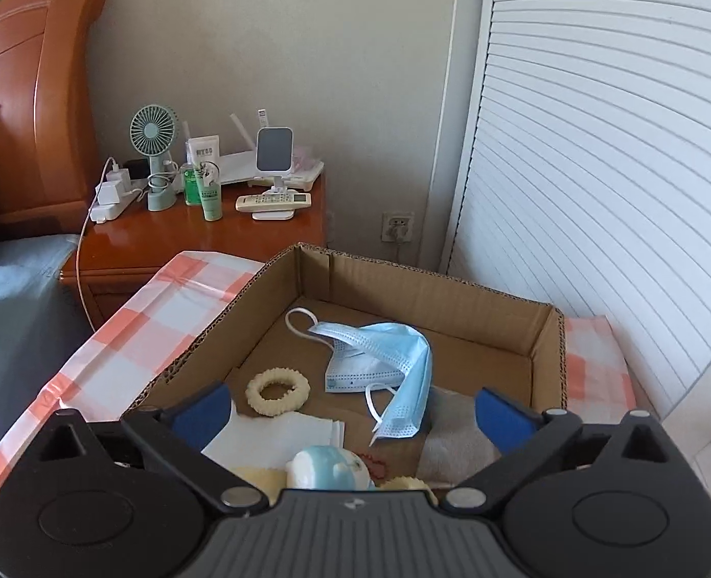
Query: By what amount is point (513, 347) deeper than the box seen at (547, 352)? Answer in centimeters. Roughly is fine. Answer in a sentence.
Result: Seen from the camera, point (513, 347) lies further off than the box seen at (547, 352) by about 4 centimeters.
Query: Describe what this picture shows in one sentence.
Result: A black gripper with blue pads is held over an open cardboard box containing blue face masks, a fuzzy cream ring and other small items, with a wooden nightstand holding a small fan in the background.
Query: Please report the distance between the lens and point (465, 401). Answer in centimeters. Roughly is fine. Answer in a sentence.
Result: From the look of it, point (465, 401) is 25 centimeters from the camera.
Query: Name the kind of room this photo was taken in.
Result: A bedroom
